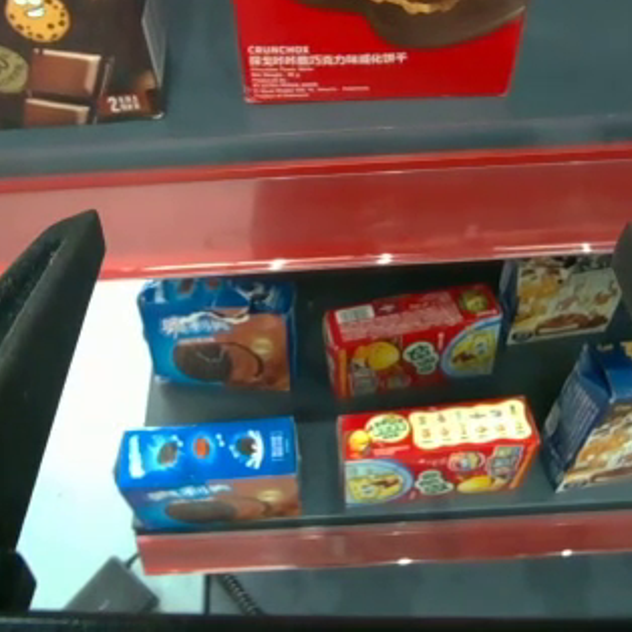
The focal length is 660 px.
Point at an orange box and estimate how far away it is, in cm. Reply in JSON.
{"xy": [437, 449], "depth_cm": 47.4}
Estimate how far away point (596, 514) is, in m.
0.511
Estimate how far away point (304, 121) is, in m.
0.223
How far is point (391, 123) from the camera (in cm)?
22.1
